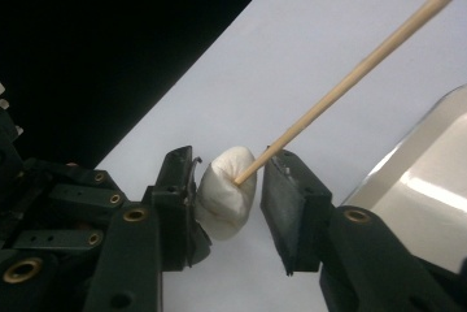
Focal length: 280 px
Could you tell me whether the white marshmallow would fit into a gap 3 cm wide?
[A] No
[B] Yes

[B]

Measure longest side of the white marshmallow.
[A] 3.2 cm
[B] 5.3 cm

[A]

